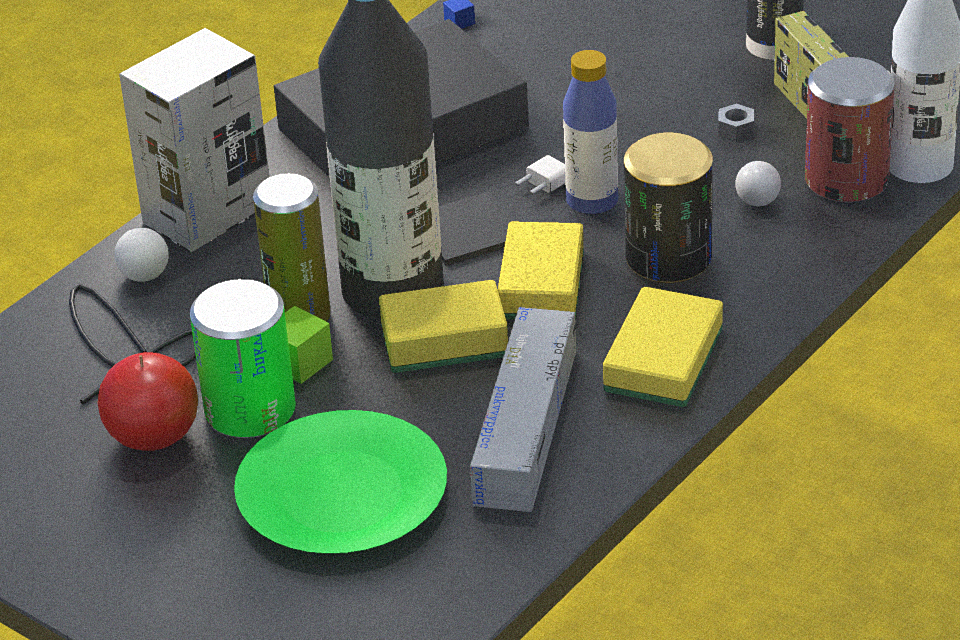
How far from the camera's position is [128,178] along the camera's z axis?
401.1 cm

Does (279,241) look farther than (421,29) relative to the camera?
No

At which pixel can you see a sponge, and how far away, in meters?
[443,326], 2.184 meters

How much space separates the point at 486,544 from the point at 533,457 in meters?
0.076

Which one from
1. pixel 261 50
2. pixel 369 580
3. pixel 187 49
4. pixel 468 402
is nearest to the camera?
pixel 369 580

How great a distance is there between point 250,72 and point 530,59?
359mm

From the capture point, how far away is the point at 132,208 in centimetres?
395.0

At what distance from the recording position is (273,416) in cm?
213.0

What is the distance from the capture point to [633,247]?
226.4cm

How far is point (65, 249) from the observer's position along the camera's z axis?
387.8cm

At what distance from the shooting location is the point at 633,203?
7.330 ft

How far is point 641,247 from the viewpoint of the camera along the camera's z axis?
2255 mm

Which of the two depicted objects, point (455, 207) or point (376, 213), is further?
point (455, 207)

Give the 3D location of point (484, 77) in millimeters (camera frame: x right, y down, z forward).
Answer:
(4, -222, 2443)

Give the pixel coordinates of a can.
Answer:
(849, 129)

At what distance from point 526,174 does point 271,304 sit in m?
0.380

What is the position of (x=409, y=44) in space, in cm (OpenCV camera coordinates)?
(-5.6, -21.9, 211.9)

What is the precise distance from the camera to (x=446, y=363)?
219.7 cm

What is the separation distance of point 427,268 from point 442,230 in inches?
4.13
